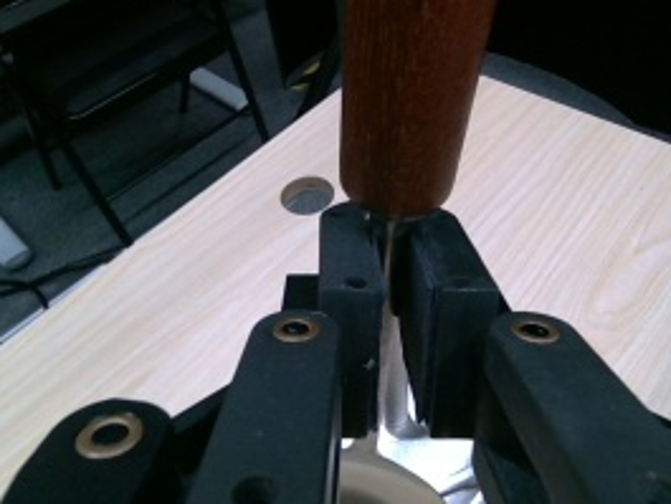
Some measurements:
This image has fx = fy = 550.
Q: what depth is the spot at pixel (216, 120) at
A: ~167.9 centimeters.
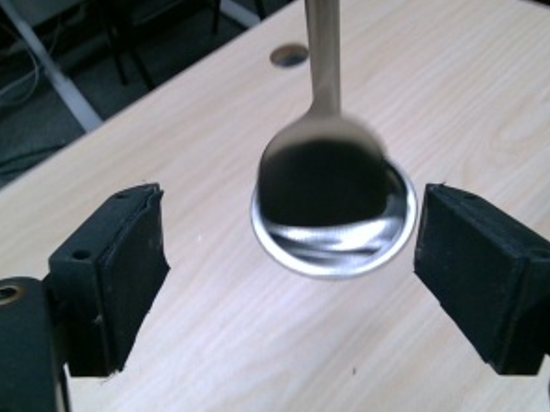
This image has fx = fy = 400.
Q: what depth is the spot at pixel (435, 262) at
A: ~9.9 centimeters.
